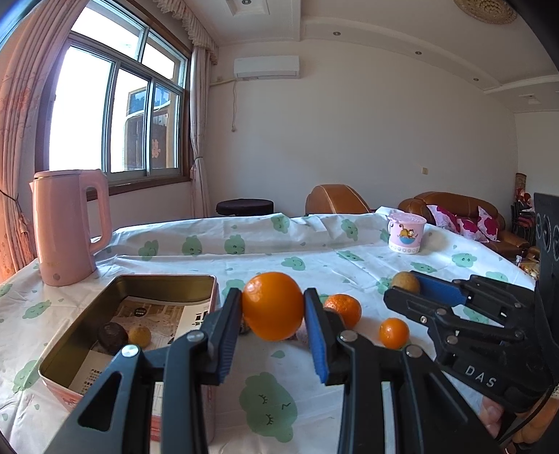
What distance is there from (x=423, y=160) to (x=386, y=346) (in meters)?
2.998

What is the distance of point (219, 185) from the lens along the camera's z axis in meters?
2.575

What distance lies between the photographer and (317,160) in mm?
2482

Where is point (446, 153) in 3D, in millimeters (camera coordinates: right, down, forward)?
(2329, -1053, 2316)

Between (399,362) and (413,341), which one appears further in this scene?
(413,341)

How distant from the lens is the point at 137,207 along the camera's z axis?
1400mm

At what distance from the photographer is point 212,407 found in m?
0.116

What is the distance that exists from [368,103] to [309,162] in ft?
3.607

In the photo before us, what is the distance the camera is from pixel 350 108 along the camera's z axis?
7.553ft

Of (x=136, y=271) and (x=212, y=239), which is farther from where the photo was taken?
(x=212, y=239)

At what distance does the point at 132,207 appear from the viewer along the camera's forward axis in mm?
1342

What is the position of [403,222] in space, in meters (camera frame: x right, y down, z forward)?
(0.286, -0.013, 0.454)

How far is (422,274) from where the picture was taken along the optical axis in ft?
0.494

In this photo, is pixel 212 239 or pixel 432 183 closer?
pixel 212 239

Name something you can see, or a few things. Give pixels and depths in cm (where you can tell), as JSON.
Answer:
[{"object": "pink cartoon cup", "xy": [405, 232], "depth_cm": 45.6}, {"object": "small yellow fruit", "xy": [140, 336], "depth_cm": 17.2}, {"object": "pink kettle", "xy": [66, 228]}, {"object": "open pink tin", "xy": [162, 280], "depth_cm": 25.4}, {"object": "dark fruit", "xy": [112, 337], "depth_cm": 15.7}]

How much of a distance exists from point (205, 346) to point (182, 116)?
99.29 inches

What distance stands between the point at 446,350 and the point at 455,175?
3.459 metres

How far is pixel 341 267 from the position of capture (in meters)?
0.395
